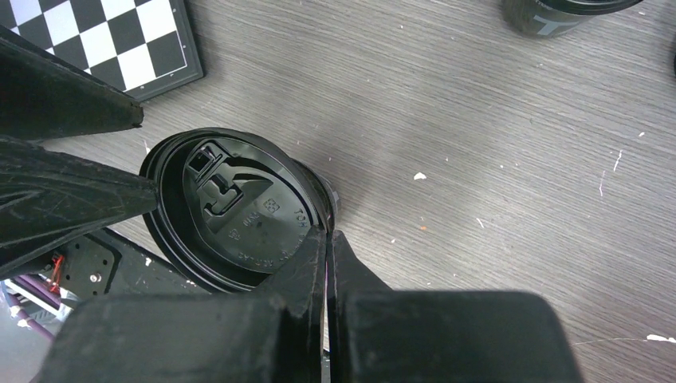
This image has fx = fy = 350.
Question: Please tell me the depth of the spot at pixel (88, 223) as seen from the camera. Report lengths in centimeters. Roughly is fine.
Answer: approx. 12 centimeters

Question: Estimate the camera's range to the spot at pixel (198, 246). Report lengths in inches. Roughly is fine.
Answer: approx. 7 inches

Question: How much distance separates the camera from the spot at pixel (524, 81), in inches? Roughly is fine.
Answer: approx. 11 inches

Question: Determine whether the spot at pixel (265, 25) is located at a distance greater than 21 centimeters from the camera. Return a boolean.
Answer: true

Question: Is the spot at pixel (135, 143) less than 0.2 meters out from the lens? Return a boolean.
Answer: false

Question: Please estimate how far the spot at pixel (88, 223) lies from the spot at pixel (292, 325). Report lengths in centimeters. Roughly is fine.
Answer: approx. 12 centimeters

